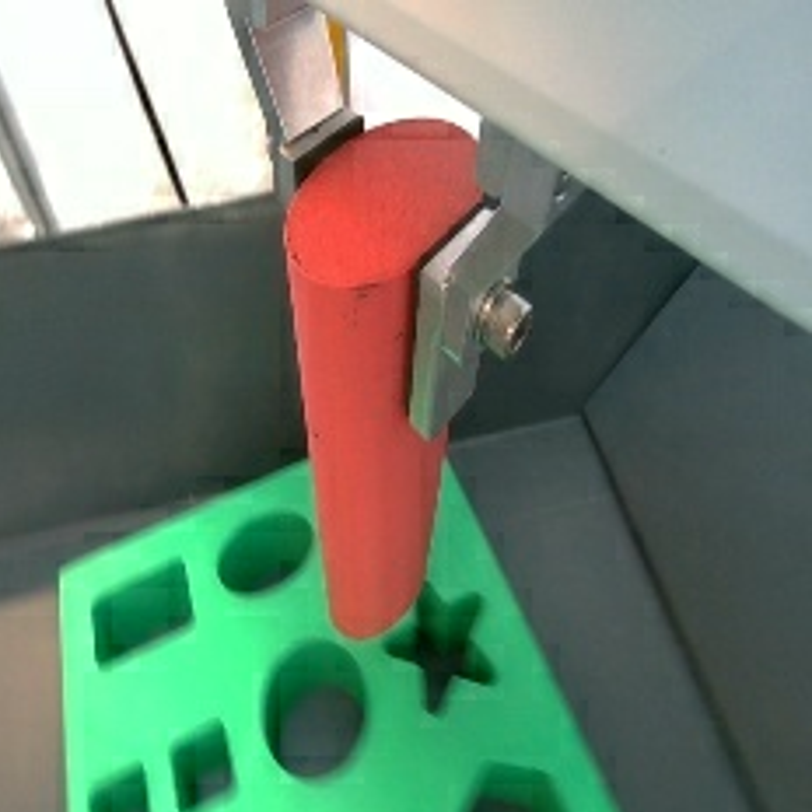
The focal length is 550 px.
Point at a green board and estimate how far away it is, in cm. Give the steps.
Pixel: (201, 645)
Endpoints: (64, 680), (551, 680)
Apparent span = 551 - 64 = 487 px
True span ≈ 24.6 cm
Distance from the camera = focal length * true span / apparent span = 550 * 24.6 / 487 = 27.8 cm
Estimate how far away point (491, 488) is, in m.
0.383
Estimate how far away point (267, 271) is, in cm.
32.6
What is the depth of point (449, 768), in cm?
25.1
